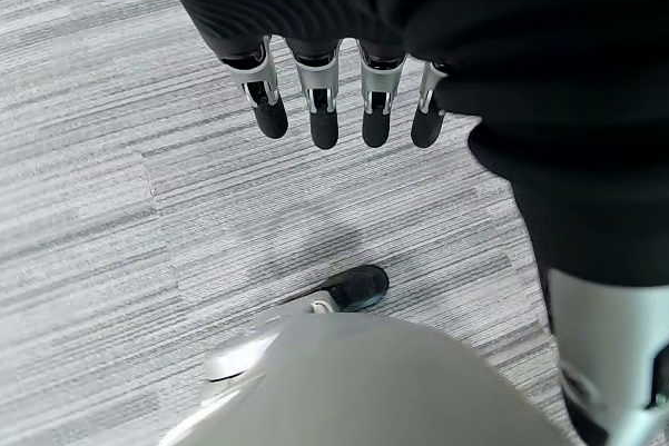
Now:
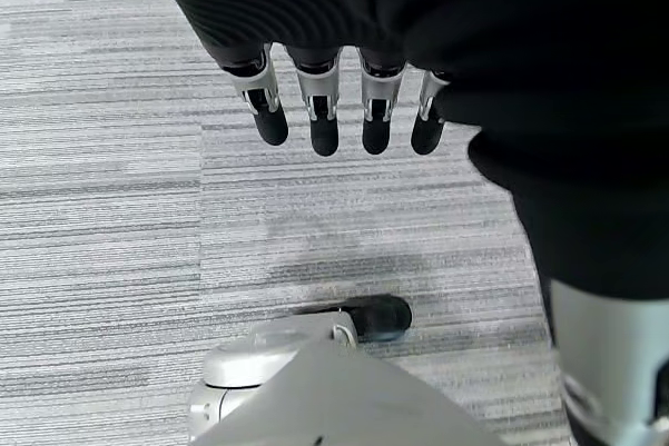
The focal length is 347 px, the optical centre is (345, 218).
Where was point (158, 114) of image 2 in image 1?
[94, 153]
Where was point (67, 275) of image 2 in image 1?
[51, 330]
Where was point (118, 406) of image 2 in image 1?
[136, 435]
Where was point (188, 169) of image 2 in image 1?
[140, 199]
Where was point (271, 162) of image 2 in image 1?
[220, 172]
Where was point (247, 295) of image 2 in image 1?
[232, 301]
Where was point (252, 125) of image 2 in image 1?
[192, 140]
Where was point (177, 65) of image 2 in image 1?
[99, 99]
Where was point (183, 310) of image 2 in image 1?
[174, 332]
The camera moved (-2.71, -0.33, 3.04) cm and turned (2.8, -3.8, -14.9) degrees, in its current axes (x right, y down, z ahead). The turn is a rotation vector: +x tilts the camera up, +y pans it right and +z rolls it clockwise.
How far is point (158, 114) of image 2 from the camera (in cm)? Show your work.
In image 1: (94, 153)
Lens distortion: small
With the camera's turn undone = (94, 153) rotated by (-2.8, 3.8, 14.9) degrees = (151, 117)
Parallax in x = 151 - 158 = -7 px, too small to triangulate
Estimated depth: about 60.4 cm
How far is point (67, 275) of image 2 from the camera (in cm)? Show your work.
In image 1: (51, 330)
Lens distortion: small
With the camera's turn undone = (51, 330) rotated by (-2.8, 3.8, 14.9) degrees = (66, 269)
Parallax in y = 269 - 275 = -6 px, too small to triangulate
Estimated depth: about 53.0 cm
